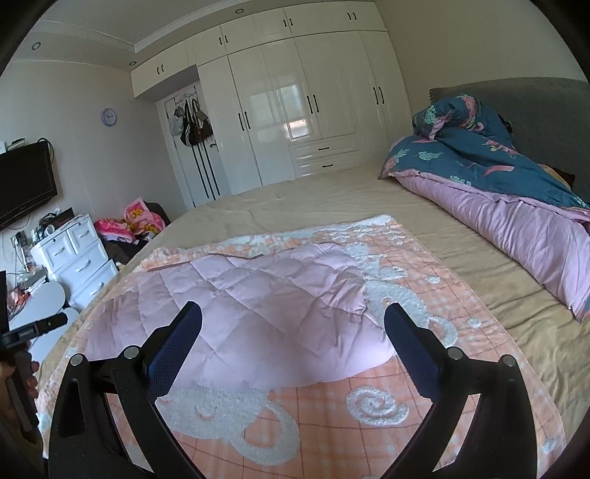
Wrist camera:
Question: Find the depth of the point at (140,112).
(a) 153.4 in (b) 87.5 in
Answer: b

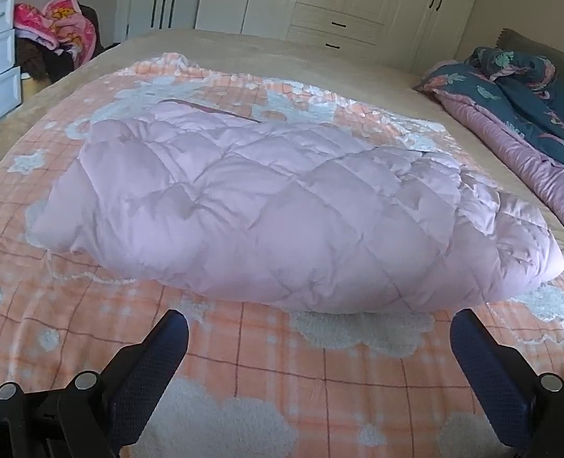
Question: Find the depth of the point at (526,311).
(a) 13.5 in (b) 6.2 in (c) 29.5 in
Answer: a

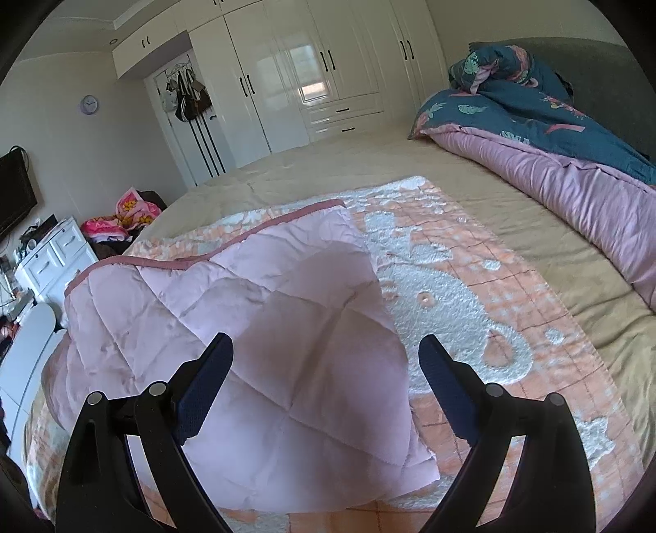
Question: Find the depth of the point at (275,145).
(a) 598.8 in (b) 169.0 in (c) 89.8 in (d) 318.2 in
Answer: c

